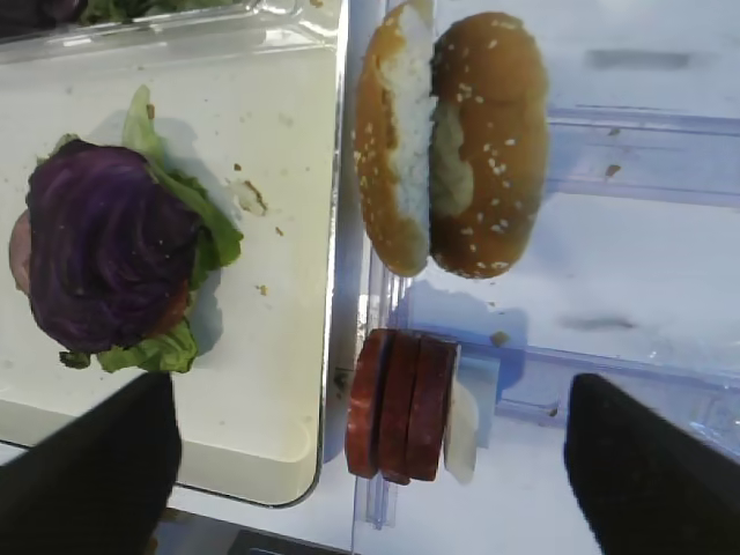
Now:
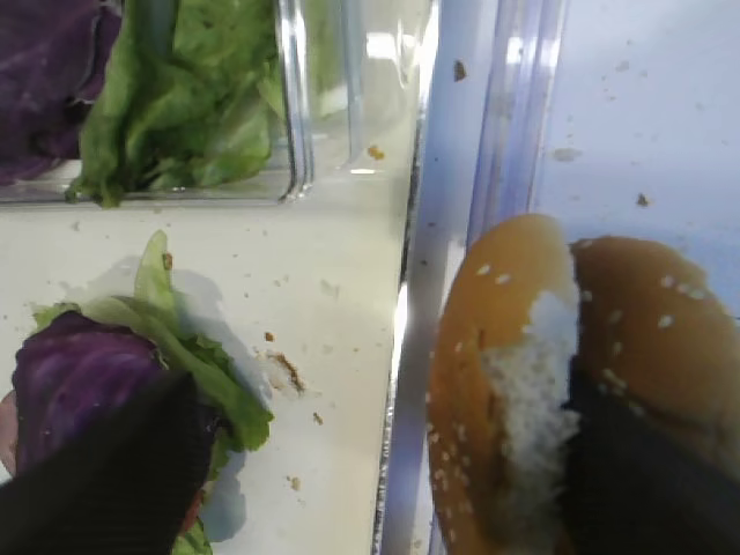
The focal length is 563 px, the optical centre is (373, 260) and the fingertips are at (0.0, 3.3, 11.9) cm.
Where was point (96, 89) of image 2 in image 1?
out of view
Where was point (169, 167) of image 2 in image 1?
[157, 1]
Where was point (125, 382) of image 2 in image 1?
[124, 190]
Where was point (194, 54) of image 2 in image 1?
out of view
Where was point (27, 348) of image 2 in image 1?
[39, 170]
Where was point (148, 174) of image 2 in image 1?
[142, 4]
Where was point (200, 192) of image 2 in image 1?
[185, 14]
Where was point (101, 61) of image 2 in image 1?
out of view
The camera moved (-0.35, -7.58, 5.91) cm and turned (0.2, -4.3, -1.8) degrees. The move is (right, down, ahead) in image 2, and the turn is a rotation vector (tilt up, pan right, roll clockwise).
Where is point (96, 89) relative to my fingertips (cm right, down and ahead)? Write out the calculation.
Same point in image 1: out of view, so can't triangulate
Depth by eye ≈ 18.8 cm
Right of the camera ≈ -9.1 cm
Down from the camera ≈ -5.6 cm
From the fingertips = (right, down, depth) - fingertips = (-9.1, -5.6, 18.8) - (0.0, 3.3, 11.9) = (-9.1, -8.9, 6.9) cm
Between the fingers? no
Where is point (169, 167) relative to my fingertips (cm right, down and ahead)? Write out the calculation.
Same point in image 1: (157, 1)
Lens distortion: small
With the camera's turn undone = (157, 1) rotated by (-0.2, 4.3, 1.8) degrees = (212, 4)
Shift in y = 4 - 167 = -163 px
Pixels from centre = 4 - 260 = -256 px
Depth = (focal length × move down - pixels from centre × move ahead) / shift = (563 × (-7.58) - (-256) × 5.91) / (-163) = (-4267.54 - (-1512.96)) / (-163) = -2754.58 / (-163) = 16.9 cm
Right of the camera = (x - centre x) × depth / focal length = (169 - 373) × 16.9 / 563 = -6.1 cm
Down from the camera = (y - centre y) × depth / focal length = (167 - 260) × 16.9 / 563 = -2.8 cm
From the fingertips = (right, down, depth) - fingertips = (-6.1, -2.8, 16.9) - (0.0, 3.3, 11.9) = (-6.1, -6.1, 5.0) cm
Between the fingers? no
